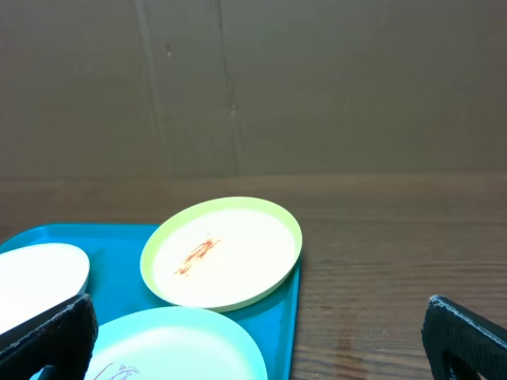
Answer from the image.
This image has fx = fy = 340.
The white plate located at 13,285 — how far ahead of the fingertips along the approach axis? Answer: Still 24.5 cm.
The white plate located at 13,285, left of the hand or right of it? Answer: Should be left.
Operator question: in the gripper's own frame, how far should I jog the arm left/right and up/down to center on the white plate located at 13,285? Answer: Move 29.3 cm left and 20.1 cm down.
